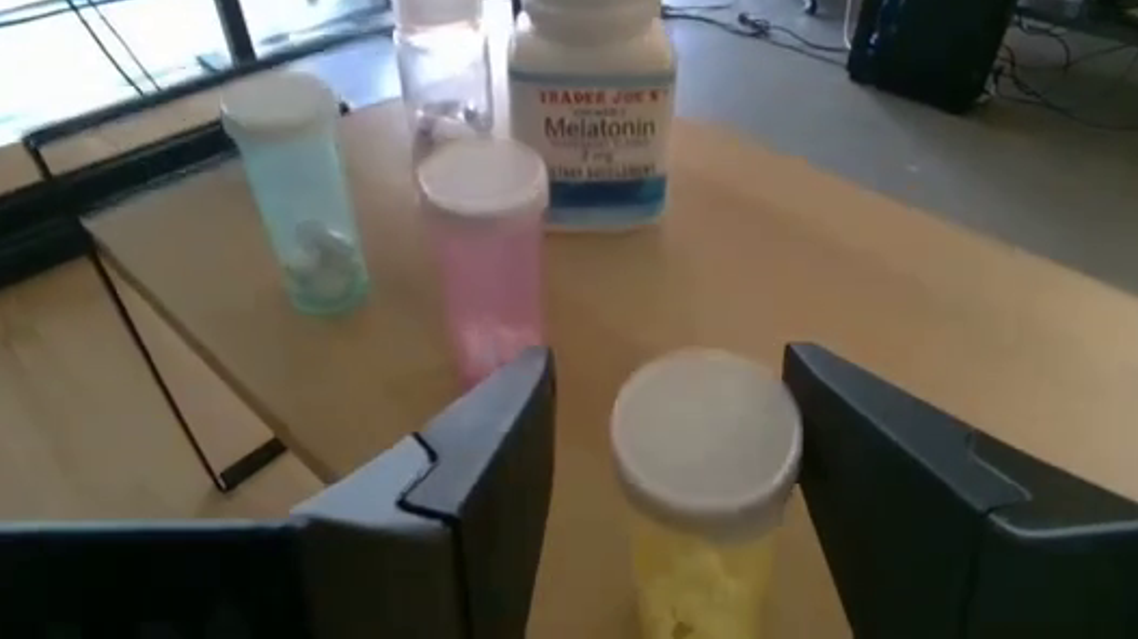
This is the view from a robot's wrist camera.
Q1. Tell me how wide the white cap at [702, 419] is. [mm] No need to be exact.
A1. around 23 mm

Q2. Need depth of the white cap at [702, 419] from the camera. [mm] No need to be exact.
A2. around 88 mm

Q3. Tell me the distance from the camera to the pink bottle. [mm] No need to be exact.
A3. around 140 mm

